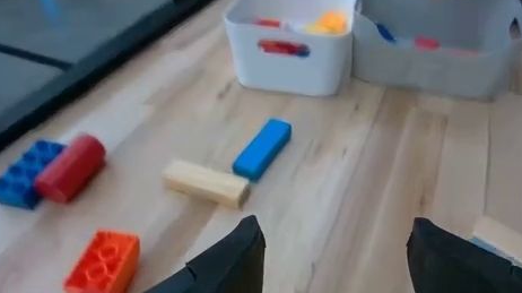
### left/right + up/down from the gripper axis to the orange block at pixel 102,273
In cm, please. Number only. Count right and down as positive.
(-15.1, 9.8)

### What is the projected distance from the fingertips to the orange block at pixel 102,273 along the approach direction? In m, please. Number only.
0.121

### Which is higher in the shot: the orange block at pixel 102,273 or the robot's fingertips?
the robot's fingertips

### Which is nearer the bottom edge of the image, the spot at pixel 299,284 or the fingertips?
the spot at pixel 299,284

